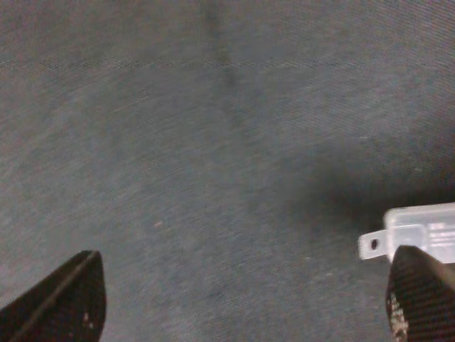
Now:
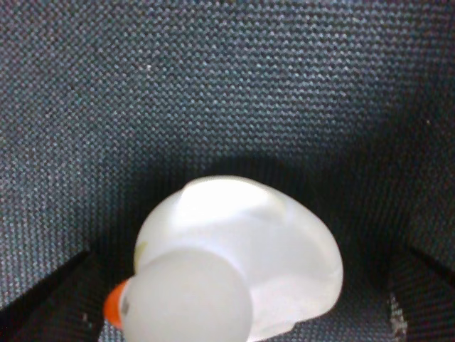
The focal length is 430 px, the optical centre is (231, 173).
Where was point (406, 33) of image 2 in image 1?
out of view
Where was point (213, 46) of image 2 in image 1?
out of view
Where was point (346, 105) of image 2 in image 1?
out of view
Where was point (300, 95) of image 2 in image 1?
out of view
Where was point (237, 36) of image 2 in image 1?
out of view
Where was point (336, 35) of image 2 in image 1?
out of view
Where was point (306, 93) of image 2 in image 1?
out of view
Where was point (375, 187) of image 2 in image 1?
out of view
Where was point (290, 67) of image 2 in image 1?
out of view
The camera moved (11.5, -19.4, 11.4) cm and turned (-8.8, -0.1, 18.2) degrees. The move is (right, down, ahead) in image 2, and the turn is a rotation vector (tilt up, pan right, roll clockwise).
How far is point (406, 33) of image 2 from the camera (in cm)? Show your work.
Match in image 1: out of view, so can't triangulate
Depth by eye ~ 10.3 cm
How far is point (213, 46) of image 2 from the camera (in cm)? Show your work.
Match in image 1: out of view, so can't triangulate
Depth by eye ~ 10.5 cm
